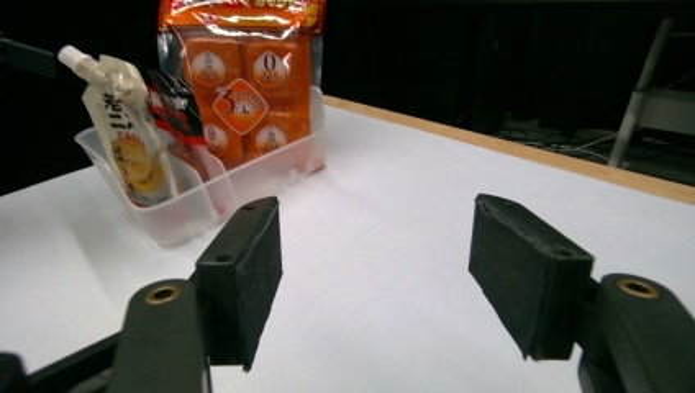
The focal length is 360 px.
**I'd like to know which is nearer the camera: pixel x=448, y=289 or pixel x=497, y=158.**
Between pixel x=497, y=158 and pixel x=448, y=289, the nearer to the camera turns out to be pixel x=448, y=289.

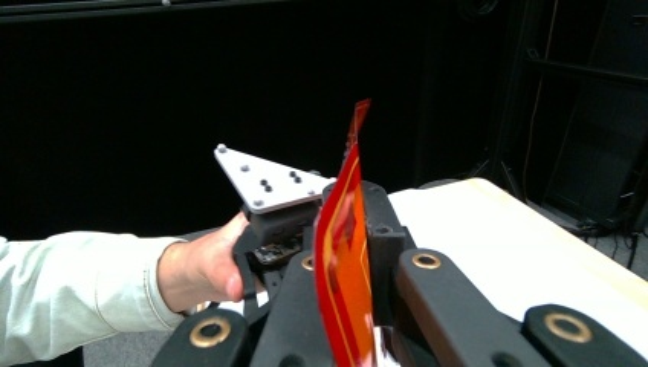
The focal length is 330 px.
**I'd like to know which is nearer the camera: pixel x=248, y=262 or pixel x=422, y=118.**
Between pixel x=422, y=118 and pixel x=248, y=262, the nearer to the camera turns out to be pixel x=248, y=262.

